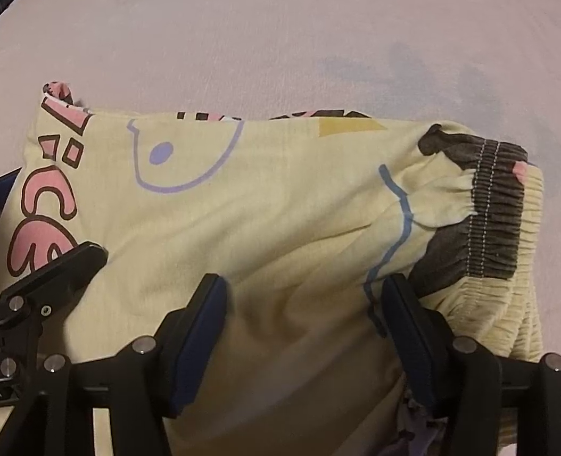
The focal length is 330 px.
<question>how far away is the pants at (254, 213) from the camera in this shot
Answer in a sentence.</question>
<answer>The camera sees the pants at (254, 213) at a depth of 123 mm.</answer>
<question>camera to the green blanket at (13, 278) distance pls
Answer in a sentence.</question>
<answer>I can't find the green blanket in this picture.</answer>
